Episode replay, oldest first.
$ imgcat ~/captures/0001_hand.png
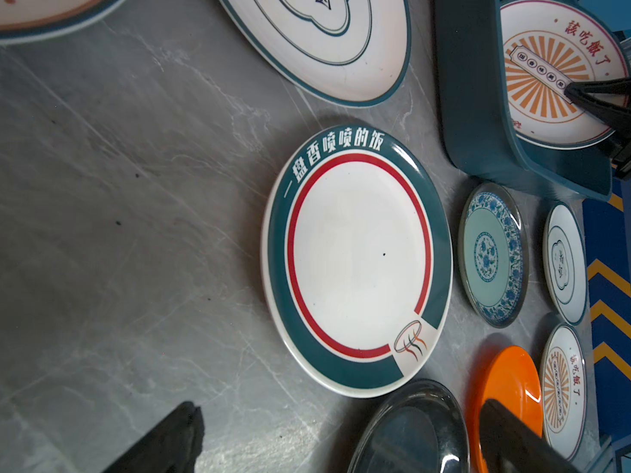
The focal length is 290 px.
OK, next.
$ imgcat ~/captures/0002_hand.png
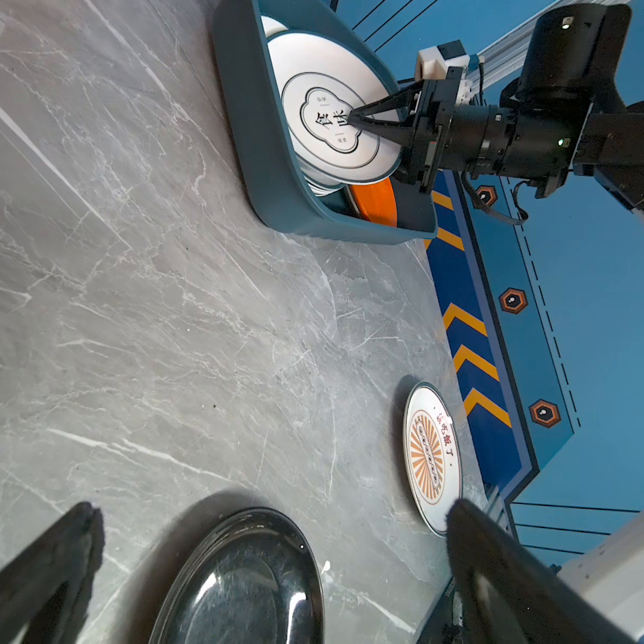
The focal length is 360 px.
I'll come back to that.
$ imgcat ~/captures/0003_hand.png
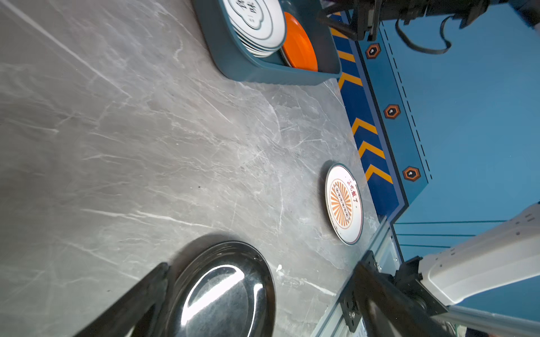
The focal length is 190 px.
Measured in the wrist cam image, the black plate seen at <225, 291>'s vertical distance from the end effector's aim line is 5.8 in down.
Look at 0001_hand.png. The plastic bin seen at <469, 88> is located 11.0 in from the end effector's fingertips.
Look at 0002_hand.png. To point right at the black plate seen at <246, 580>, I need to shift 0.7 in to the left and 6.9 in down.
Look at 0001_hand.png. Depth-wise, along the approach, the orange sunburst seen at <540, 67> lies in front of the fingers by 12.3 in.
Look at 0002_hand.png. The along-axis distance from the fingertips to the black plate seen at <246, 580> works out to 3.3 in.
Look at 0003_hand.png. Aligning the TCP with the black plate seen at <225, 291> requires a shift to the left.
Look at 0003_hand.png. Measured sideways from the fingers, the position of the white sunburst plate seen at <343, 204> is 8.0 in to the right.
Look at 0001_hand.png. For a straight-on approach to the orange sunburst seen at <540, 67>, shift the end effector 9.1 in to the right and 4.6 in up.
